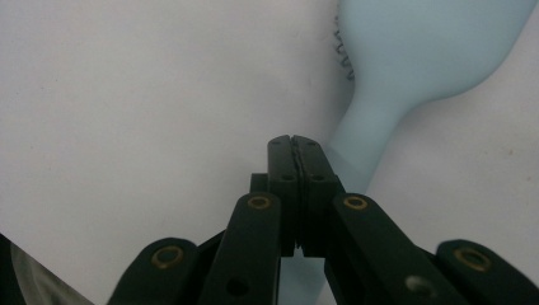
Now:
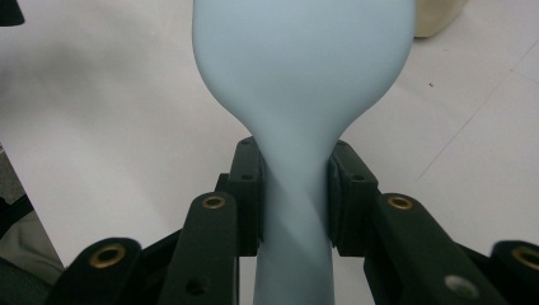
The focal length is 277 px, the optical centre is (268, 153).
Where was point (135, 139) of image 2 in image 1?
out of view
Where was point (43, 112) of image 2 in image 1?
out of view
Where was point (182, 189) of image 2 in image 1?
out of view
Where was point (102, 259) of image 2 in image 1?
on the gripper
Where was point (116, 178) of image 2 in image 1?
out of view
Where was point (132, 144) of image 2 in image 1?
out of view
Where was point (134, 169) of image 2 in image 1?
out of view
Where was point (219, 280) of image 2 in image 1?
on the gripper
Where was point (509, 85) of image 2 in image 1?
out of view
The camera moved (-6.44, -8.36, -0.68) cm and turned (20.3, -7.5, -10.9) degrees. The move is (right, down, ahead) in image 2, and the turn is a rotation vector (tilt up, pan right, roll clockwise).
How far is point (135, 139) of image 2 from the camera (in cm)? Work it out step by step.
Same point in image 1: out of view, so can't triangulate
Depth ≈ 22.4 cm
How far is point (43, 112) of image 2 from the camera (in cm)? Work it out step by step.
Same point in image 1: out of view, so can't triangulate
Depth ≈ 24.7 cm
